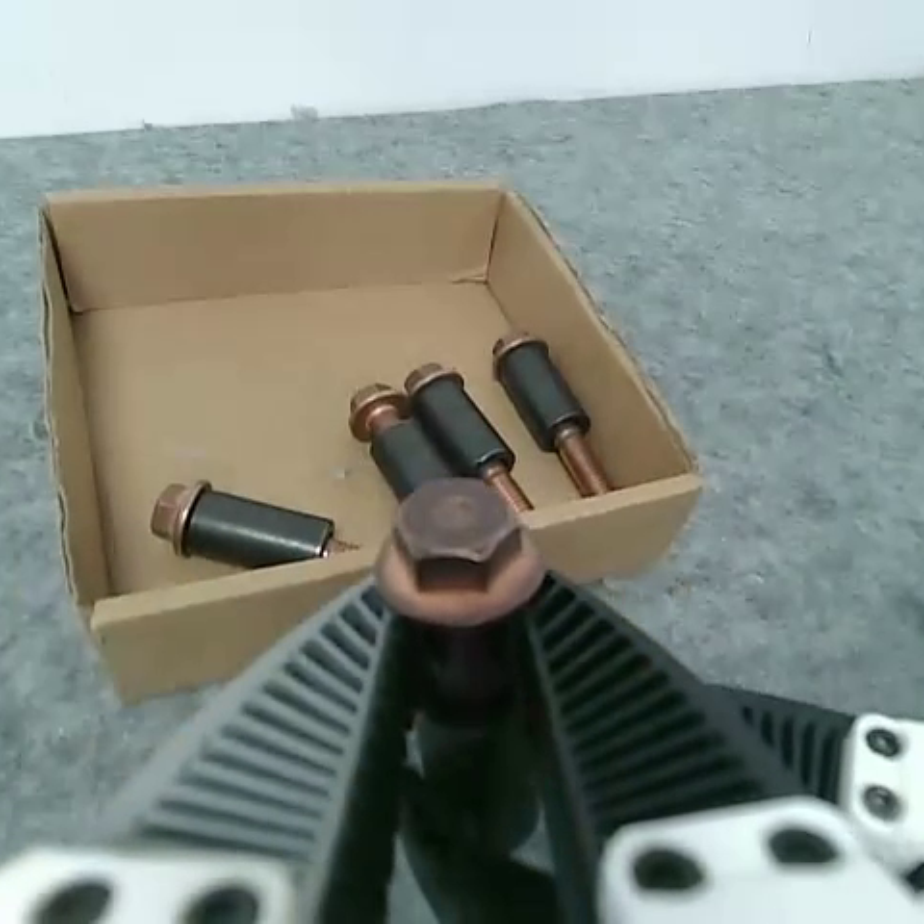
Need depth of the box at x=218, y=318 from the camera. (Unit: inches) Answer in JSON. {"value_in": 11.7}
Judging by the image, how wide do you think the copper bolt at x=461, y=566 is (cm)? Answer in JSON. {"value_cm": 1.9}
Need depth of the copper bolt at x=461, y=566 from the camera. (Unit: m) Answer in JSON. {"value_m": 0.103}
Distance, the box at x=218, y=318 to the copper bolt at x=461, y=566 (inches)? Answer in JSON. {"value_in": 9.0}
